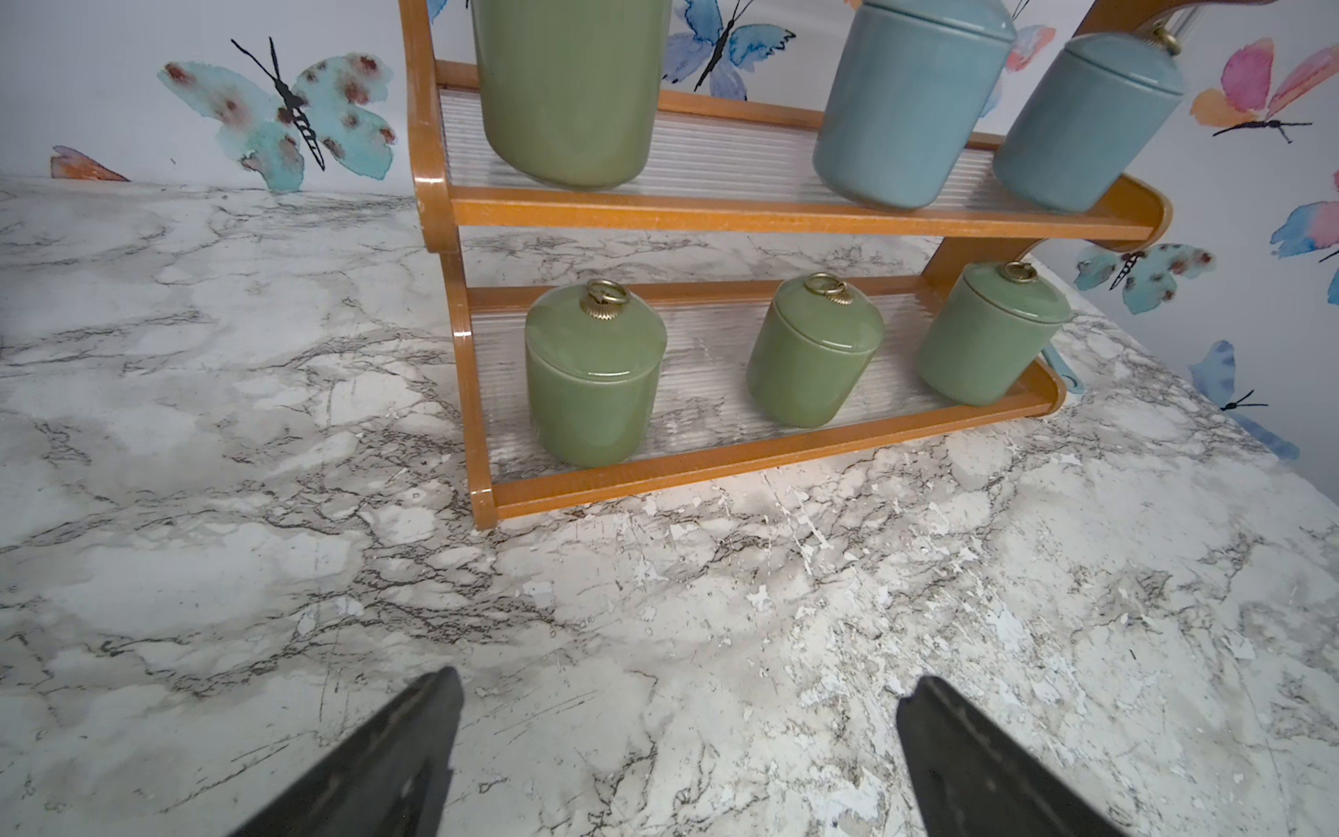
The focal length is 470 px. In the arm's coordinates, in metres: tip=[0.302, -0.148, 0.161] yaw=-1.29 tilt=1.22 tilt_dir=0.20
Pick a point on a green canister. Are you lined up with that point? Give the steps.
Green canister: pixel (1001, 315)
Going straight down, the gripper lands at: (601, 797)
Error right in the picture: about 0.251 m
Error up in the picture: about 0.260 m
Picture right, in the arm's axes = (cos(yaw), sin(yaw)) = (cos(-1.29), sin(-1.29)) = (0.277, -0.961)
Picture up, in the arm's axes = (-sin(yaw), cos(yaw)) = (0.961, 0.277)
Move = error right * picture right + error up * picture up = 0.251 * (0.277, -0.961) + 0.260 * (0.961, 0.277) = (0.319, -0.169) m
Goal = tip + move = (0.302, -0.148) + (0.319, -0.169) = (0.621, -0.317) m
Distance to move = sqrt(0.319^2 + (-0.169)^2) = 0.361 m
Lined up (within 0.02 m)? 0.361 >= 0.02, so no
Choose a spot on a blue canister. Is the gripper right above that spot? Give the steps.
Blue canister: pixel (927, 50)
Going straight down, the gripper lands at: (601, 797)
Error right in the picture: about 0.094 m
Error up in the picture: about 0.224 m
Picture right, in the arm's axes = (cos(yaw), sin(yaw)) = (cos(-1.29), sin(-1.29)) = (0.277, -0.961)
Picture up, in the arm's axes = (-sin(yaw), cos(yaw)) = (0.961, 0.277)
Move = error right * picture right + error up * picture up = 0.094 * (0.277, -0.961) + 0.224 * (0.961, 0.277) = (0.241, -0.028) m
Goal = tip + move = (0.302, -0.148) + (0.241, -0.028) = (0.543, -0.176) m
Distance to move = sqrt(0.241^2 + (-0.028)^2) = 0.243 m
Lined up (within 0.02 m)? 0.243 >= 0.02, so no
